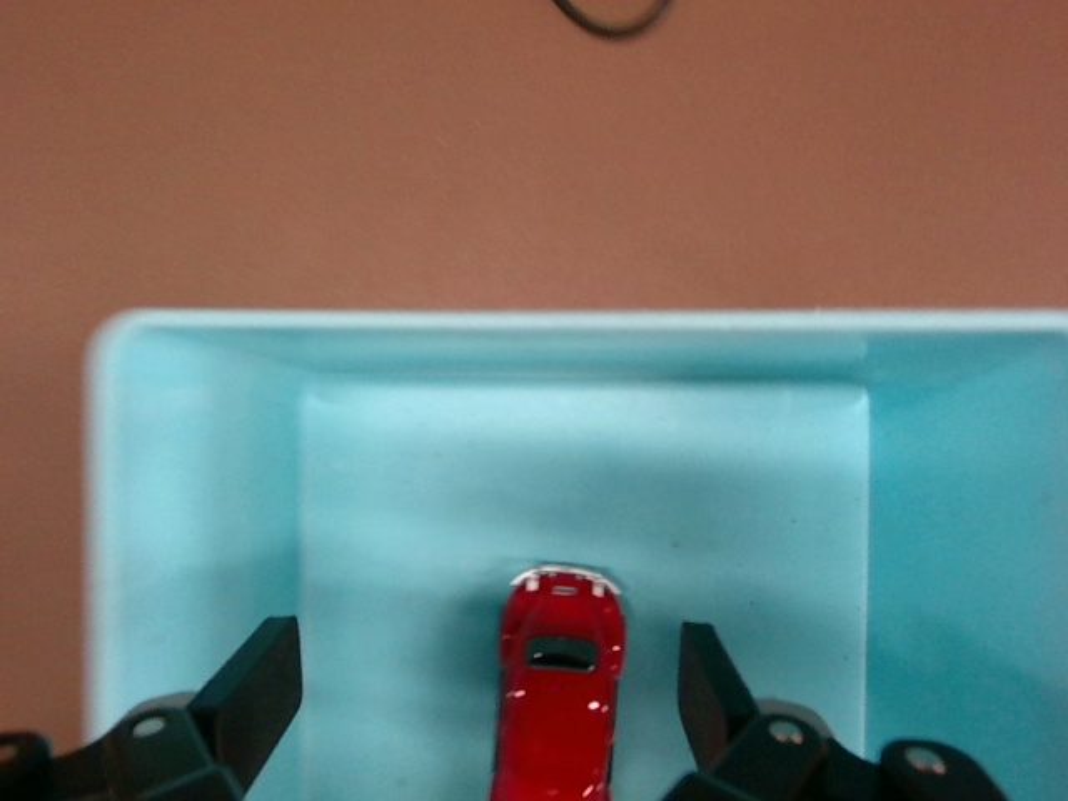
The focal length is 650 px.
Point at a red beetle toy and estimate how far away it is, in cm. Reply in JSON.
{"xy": [563, 685], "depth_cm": 21.4}
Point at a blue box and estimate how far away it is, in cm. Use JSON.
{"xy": [201, 503], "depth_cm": 19.0}
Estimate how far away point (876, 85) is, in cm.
24.4
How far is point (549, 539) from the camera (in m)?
0.250
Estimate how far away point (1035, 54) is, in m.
0.241
